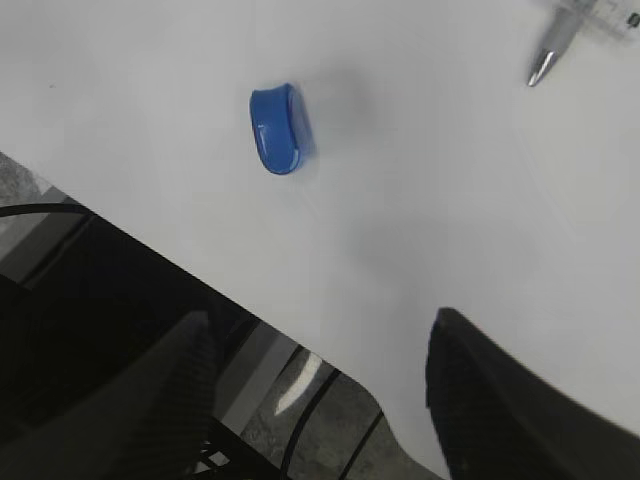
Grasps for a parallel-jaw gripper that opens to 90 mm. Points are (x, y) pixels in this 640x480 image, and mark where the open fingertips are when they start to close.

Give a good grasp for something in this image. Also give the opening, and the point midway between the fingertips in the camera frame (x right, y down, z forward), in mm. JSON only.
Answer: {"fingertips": [[244, 134], [324, 118]], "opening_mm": 42, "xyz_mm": [-19, -48, 246]}

